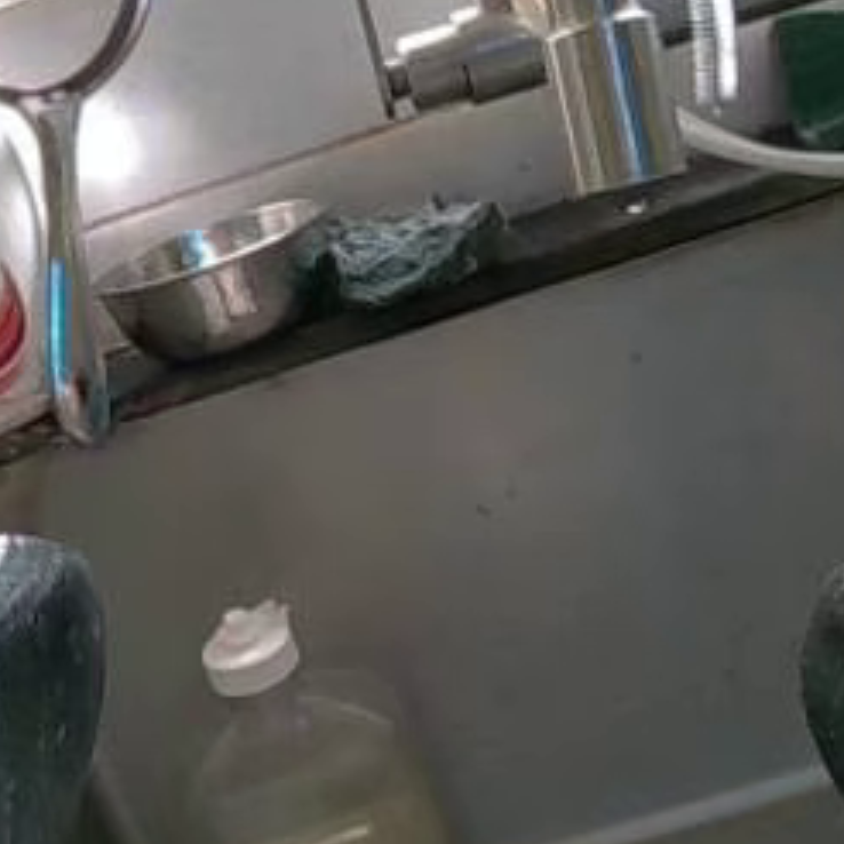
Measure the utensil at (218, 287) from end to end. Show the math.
Actual span ~ 6.5 cm
Opposite edges: (116, 322), (299, 261)
Apparent span = sqrt((299 - 116)**2 + (322 - 261)**2) = 193 px
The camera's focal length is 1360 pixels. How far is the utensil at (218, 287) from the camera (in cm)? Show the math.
Distance from the camera = focal length * actual span / apparent span = 1360 * 6.5 / 193 = 45.8 cm
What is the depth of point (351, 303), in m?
0.454
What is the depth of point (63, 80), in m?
0.455
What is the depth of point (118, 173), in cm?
48.1
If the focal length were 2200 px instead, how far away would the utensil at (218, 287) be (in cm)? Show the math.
Distance from the camera = focal length * actual span / apparent span = 2200 * 6.5 / 193 = 74.1 cm
